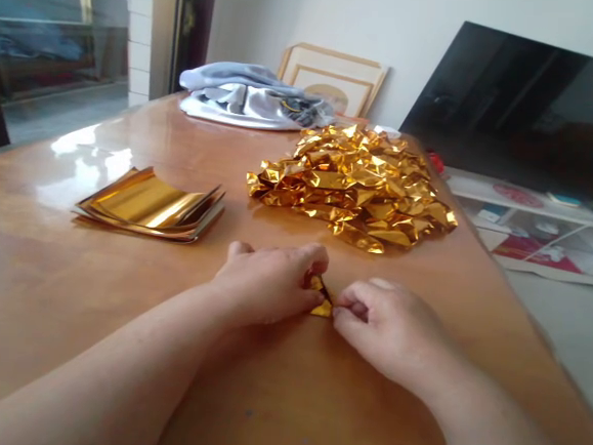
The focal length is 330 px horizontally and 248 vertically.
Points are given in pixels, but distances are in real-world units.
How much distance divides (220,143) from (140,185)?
85.4 centimetres

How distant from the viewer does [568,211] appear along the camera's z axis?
1.51 metres

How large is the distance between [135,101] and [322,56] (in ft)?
2.92

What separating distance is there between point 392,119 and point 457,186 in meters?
0.56

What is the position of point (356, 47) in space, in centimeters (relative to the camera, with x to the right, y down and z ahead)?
(27.3, -105.5, 132.2)

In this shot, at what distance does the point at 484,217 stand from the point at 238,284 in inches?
64.47

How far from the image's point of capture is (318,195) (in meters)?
0.51

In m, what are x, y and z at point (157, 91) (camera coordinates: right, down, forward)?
(-0.593, -0.746, 1.332)

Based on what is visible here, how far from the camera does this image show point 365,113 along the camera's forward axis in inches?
58.69

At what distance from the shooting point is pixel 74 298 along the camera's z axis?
1.082 ft

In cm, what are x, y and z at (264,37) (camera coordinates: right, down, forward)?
(-14.5, -111.0, 133.1)

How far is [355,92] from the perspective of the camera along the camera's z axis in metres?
1.44

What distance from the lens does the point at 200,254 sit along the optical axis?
410mm

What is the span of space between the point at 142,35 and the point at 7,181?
3.858 feet

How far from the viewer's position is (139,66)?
1.29 m

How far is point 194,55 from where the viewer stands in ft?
3.92

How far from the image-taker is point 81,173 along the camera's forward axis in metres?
2.44

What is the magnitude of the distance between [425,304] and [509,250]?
178.9 centimetres
